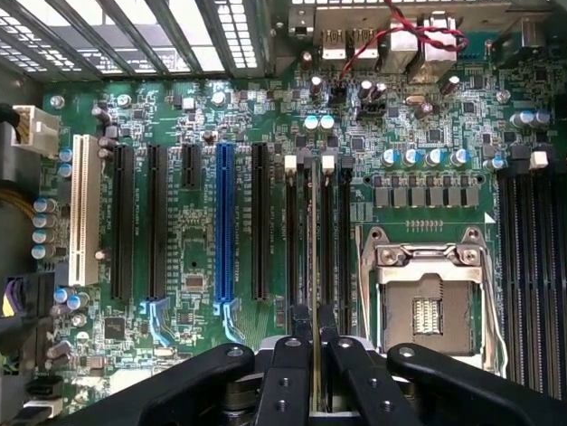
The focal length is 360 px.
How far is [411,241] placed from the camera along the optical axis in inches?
8.11

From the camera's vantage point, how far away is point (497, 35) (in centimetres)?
20.4

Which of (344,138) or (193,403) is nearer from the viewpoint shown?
(193,403)

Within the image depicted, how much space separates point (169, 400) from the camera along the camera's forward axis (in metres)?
0.080

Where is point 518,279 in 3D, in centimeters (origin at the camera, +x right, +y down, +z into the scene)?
(13.6, 3.9, 20.4)

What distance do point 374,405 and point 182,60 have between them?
193 mm

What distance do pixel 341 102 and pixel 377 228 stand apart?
78 millimetres

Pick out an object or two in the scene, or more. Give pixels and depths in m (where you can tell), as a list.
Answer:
- motherboard (189, 257): 0.210 m
- processor socket (428, 307): 0.202 m
- ram (313, 240)

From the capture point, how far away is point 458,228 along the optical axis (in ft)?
0.676

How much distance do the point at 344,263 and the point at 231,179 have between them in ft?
0.264

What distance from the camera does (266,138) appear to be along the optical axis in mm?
213

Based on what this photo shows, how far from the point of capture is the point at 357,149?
0.211m

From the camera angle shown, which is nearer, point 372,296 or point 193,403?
point 193,403

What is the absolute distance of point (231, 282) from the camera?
0.665 ft

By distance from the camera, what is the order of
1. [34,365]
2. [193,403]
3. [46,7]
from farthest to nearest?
[34,365], [46,7], [193,403]

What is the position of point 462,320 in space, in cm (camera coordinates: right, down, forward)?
(10.2, 6.1, 20.1)

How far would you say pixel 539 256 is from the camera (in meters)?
0.202

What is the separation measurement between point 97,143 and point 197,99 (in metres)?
0.064
